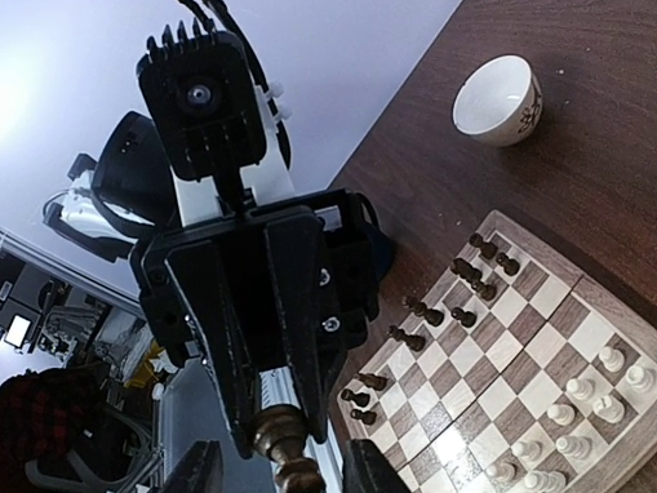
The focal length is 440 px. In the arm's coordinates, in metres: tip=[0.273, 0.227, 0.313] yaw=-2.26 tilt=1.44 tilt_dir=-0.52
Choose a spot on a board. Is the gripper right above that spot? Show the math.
Board: pixel (527, 367)
Going straight down, the gripper lands at: (297, 466)
Gap right in the image ≈ -0.018 m (measured in the arm's xy plane; from this camera angle, the point appears right of the landing spot)
Gap up in the image ≈ 0.140 m
Image right, in the arm's axes = (cos(yaw), sin(yaw)) = (cos(-2.26), sin(-2.26)) = (-0.636, -0.772)
Image up, in the arm's axes = (-sin(yaw), cos(yaw)) = (0.772, -0.636)
Move = gap right × image right + gap up × image up = -0.018 × (-0.636, -0.772) + 0.140 × (0.772, -0.636) = (0.120, -0.075) m
New position = tip + move = (0.273, 0.227) + (0.120, -0.075) = (0.393, 0.152) m
Distance to move = √(0.120² + (-0.075)²) = 0.142 m
Lined up (within 0.02 m)? 0.142 ≥ 0.02, so no
